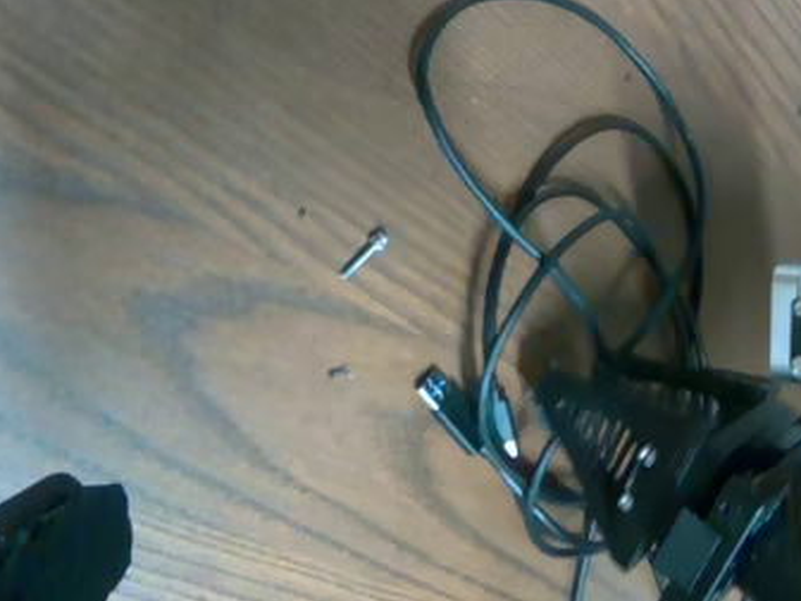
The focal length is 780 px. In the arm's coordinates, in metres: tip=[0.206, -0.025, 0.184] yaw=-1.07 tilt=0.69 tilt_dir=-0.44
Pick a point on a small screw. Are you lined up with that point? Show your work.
Small screw: at (375, 244)
Spot straight below the gripper: (119, 295)
Error right in the picture ~ 0.095 m
Error up in the picture ~ 0.014 m
Picture right, in the arm's axes = (cos(yaw), sin(yaw)) = (cos(-1.07), sin(-1.07)) = (0.480, -0.877)
Picture up, in the arm's axes = (-sin(yaw), cos(yaw)) = (0.877, 0.480)
Move = error right * picture right + error up * picture up = 0.095 * (0.480, -0.877) + 0.014 * (0.877, 0.480) = (0.058, -0.077) m
Target = tip + move = (0.206, -0.025) + (0.058, -0.077) = (0.264, -0.102) m
Distance to move = sqrt(0.058**2 + (-0.077)**2) = 0.096 m
Lined up (within 0.02 m)? 0.096 >= 0.02, so no
